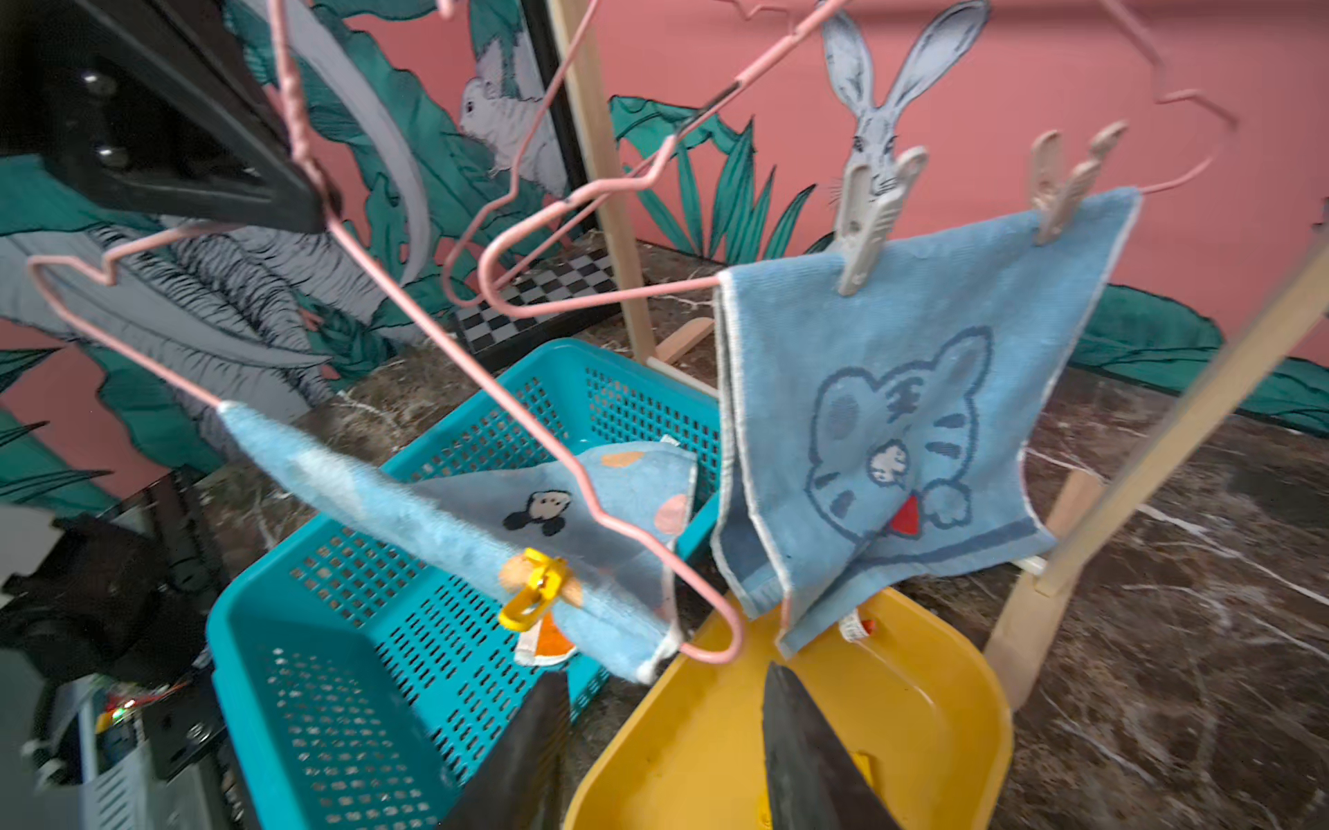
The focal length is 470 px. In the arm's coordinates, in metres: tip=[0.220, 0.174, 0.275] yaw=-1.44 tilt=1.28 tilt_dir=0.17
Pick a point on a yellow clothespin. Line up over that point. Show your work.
Yellow clothespin: at (533, 600)
Where the gripper would land: below the image
Gap right in the image ≈ -0.063 m
Gap up in the image ≈ 0.059 m
Image right, in the arm's axes = (cos(yaw), sin(yaw)) = (cos(-1.44), sin(-1.44)) = (0.130, -0.991)
Image up, in the arm's axes = (-sin(yaw), cos(yaw)) = (0.991, 0.130)
Move = gap right × image right + gap up × image up = -0.063 × (0.130, -0.991) + 0.059 × (0.991, 0.130) = (0.050, 0.070) m
New position = tip + move = (0.220, 0.174) + (0.050, 0.070) = (0.270, 0.244) m
Length of the move = √(0.050² + 0.070²) = 0.086 m
Already lined up (within 0.02 m)? 0.086 ≥ 0.02, so no
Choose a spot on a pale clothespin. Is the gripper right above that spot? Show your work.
Pale clothespin: at (1054, 197)
Where the gripper would land: below the image
Gap right in the image ≈ 0.205 m
Gap up in the image ≈ 0.220 m
Image right, in the arm's axes = (cos(yaw), sin(yaw)) = (cos(-1.44), sin(-1.44)) = (0.130, -0.991)
Image up, in the arm's axes = (-sin(yaw), cos(yaw)) = (0.991, 0.130)
Move = gap right × image right + gap up × image up = 0.205 × (0.130, -0.991) + 0.220 × (0.991, 0.130) = (0.245, -0.175) m
New position = tip + move = (0.220, 0.174) + (0.245, -0.175) = (0.465, -0.001) m
Length of the move = √(0.245² + (-0.175)²) = 0.301 m
Lined up (within 0.02 m)? 0.301 ≥ 0.02, so no
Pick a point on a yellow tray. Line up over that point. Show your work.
Yellow tray: at (907, 693)
Where the gripper would land: below the image
Gap right in the image ≈ 0.132 m
Gap up in the image ≈ 0.076 m
Image right, in the arm's axes = (cos(yaw), sin(yaw)) = (cos(-1.44), sin(-1.44)) = (0.130, -0.991)
Image up, in the arm's axes = (-sin(yaw), cos(yaw)) = (0.991, 0.130)
Move = gap right × image right + gap up × image up = 0.132 × (0.130, -0.991) + 0.076 × (0.991, 0.130) = (0.092, -0.121) m
New position = tip + move = (0.220, 0.174) + (0.092, -0.121) = (0.312, 0.053) m
Length of the move = √(0.092² + (-0.121)²) = 0.152 m
Already lined up (within 0.02 m)? 0.152 ≥ 0.02, so no
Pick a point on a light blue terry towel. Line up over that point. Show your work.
Light blue terry towel: at (883, 390)
Where the gripper would land: below the image
Gap right in the image ≈ 0.126 m
Gap up in the image ≈ 0.191 m
Image right, in the arm's axes = (cos(yaw), sin(yaw)) = (cos(-1.44), sin(-1.44)) = (0.130, -0.991)
Image up, in the arm's axes = (-sin(yaw), cos(yaw)) = (0.991, 0.130)
Move = gap right × image right + gap up × image up = 0.126 × (0.130, -0.991) + 0.191 × (0.991, 0.130) = (0.206, -0.100) m
New position = tip + move = (0.220, 0.174) + (0.206, -0.100) = (0.426, 0.074) m
Length of the move = √(0.206² + (-0.100)²) = 0.229 m
Already lined up (within 0.02 m)? 0.229 ≥ 0.02, so no
